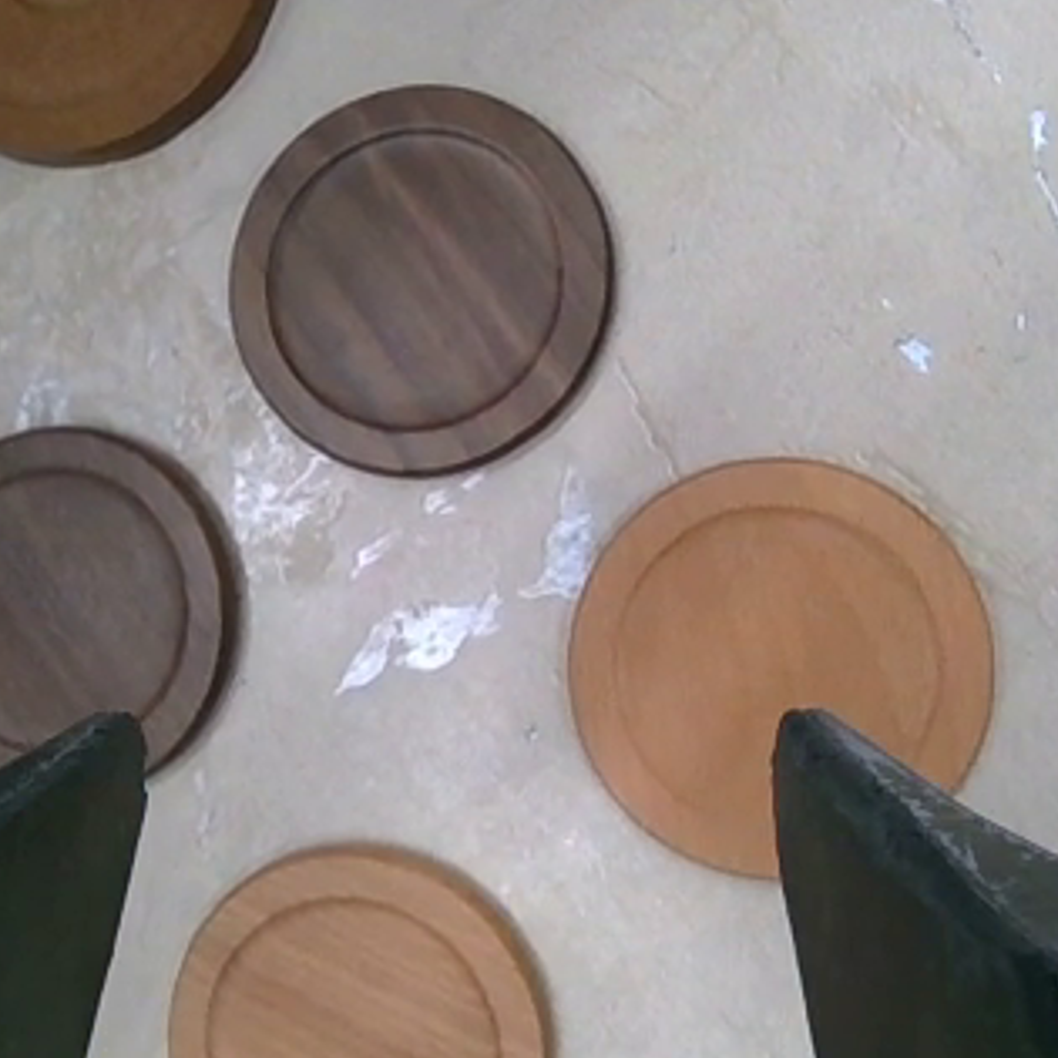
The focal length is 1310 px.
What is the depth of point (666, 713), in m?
0.286
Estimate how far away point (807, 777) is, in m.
0.131
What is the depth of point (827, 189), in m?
0.288
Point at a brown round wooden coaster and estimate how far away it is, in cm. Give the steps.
Pixel: (424, 260)
Edge pixels: (421, 89), (421, 471)
Span in pixels = 471 - 89 = 382 px
True span: about 8.8 cm
Depth = focal length * true span / span in pixels = 1310 * 8.8 / 382 = 30.2 cm
